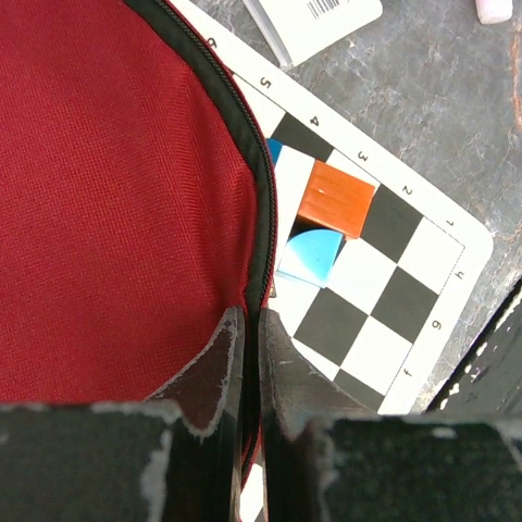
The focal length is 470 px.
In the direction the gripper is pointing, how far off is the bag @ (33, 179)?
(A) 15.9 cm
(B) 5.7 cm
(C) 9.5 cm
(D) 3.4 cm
B
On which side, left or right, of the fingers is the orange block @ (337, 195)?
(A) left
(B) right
B
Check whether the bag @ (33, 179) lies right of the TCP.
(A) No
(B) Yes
A
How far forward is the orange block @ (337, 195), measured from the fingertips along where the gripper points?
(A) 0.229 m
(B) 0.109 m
B
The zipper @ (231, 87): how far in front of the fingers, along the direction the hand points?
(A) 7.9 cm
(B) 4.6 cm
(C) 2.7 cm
A
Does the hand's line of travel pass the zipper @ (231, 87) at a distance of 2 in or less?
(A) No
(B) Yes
B
